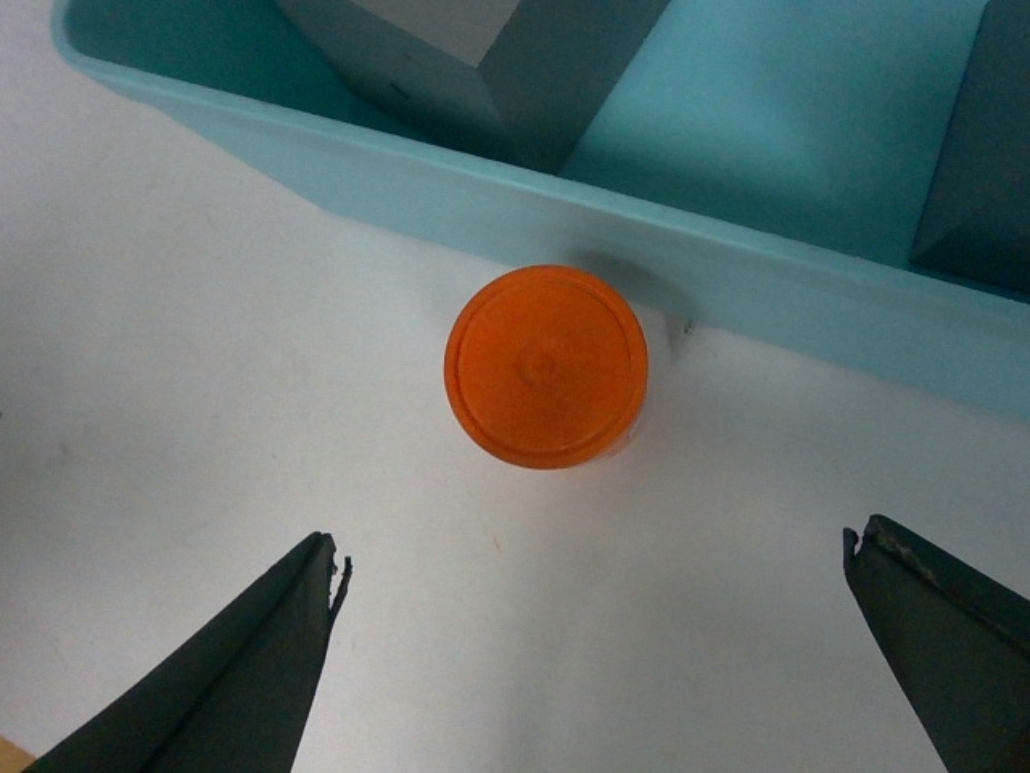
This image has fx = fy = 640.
Does the orange cylinder have a width larger than 3in?
Answer:
No.
Checking: how far is the orange cylinder from my camera right now in inches? Digits only.
Answer:
5.6
